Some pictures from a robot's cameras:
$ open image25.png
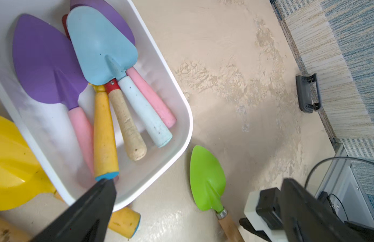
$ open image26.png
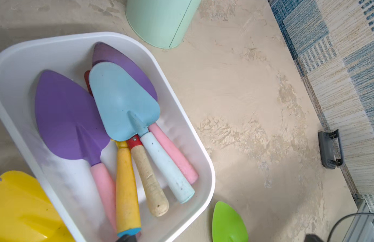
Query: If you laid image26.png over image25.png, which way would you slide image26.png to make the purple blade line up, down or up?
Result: Up.
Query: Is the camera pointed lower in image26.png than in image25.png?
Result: No.
